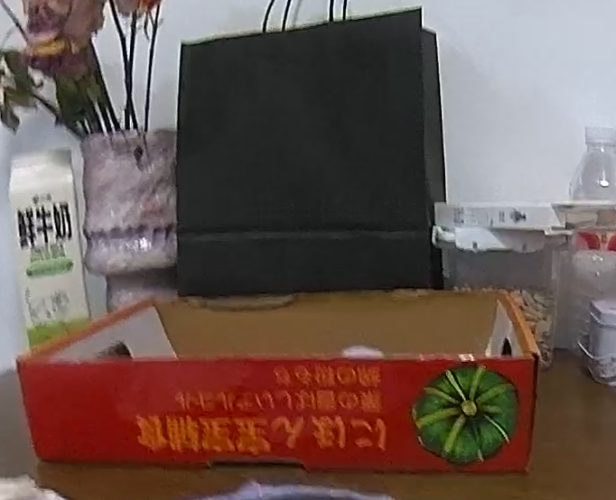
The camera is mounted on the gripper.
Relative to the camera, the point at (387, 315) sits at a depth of 58.3 centimeters.
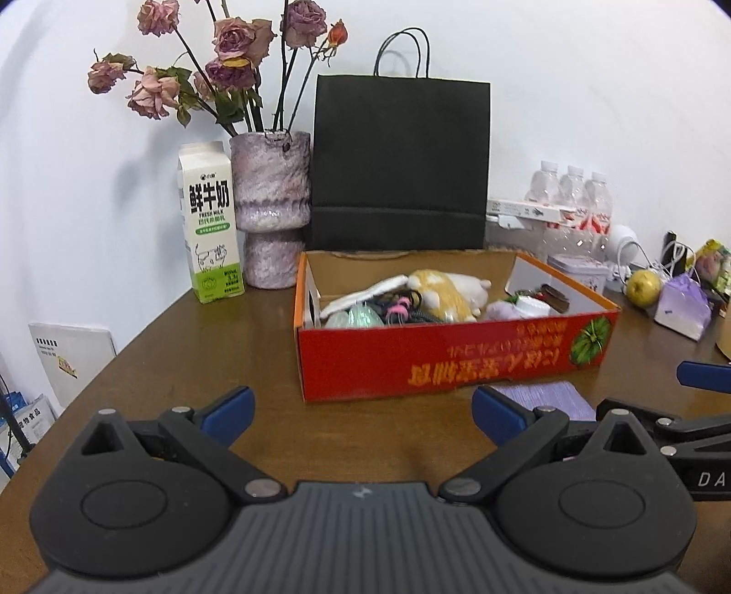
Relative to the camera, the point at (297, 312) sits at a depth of 26.7 centimeters.
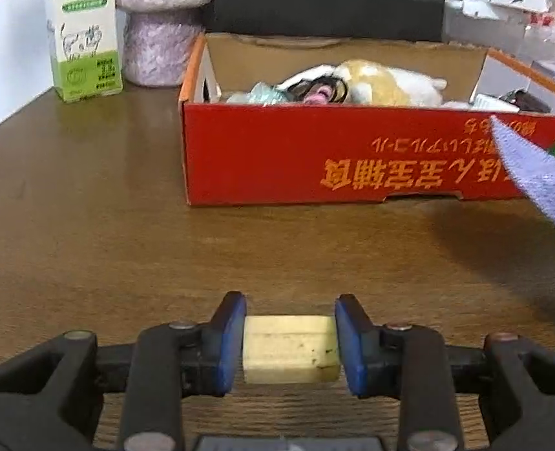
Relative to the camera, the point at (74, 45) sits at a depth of 46.6 centimeters.
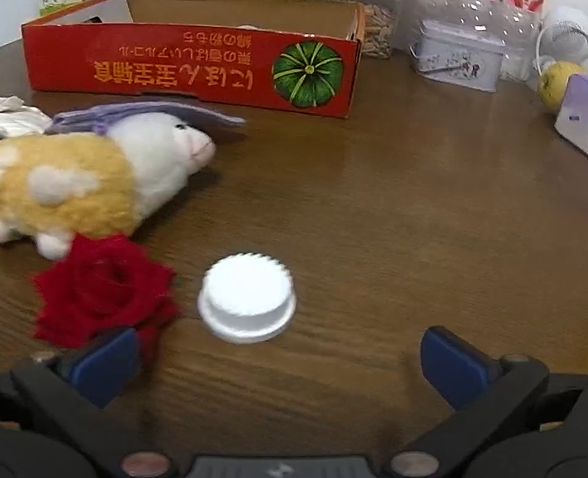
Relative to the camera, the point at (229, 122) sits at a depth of 31.0 centimeters.
